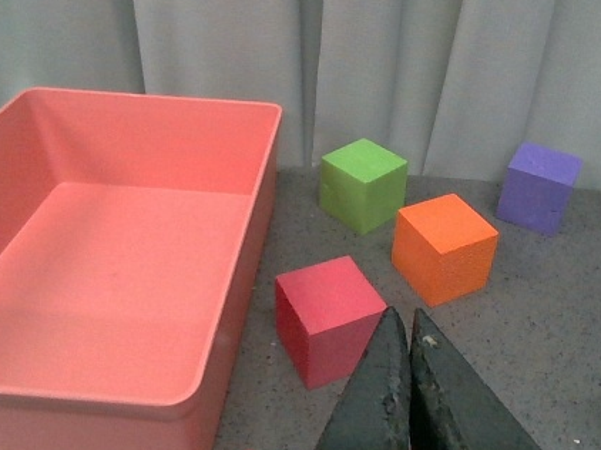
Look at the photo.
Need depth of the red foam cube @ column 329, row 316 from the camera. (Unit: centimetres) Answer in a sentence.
Measured from the camera, the red foam cube @ column 329, row 316 is 37.2 centimetres away.
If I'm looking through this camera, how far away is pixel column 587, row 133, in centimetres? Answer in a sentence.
Seen from the camera, pixel column 587, row 133 lies at a depth of 57.1 centimetres.
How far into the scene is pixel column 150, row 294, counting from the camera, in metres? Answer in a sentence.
Pixel column 150, row 294 has a depth from the camera of 0.471 metres.
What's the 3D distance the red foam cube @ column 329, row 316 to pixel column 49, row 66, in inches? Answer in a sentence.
As the crow flies, the red foam cube @ column 329, row 316 to pixel column 49, row 66 is 16.4 inches.
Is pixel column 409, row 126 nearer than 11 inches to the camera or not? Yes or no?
No
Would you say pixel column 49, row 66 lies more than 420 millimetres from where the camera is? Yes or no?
Yes
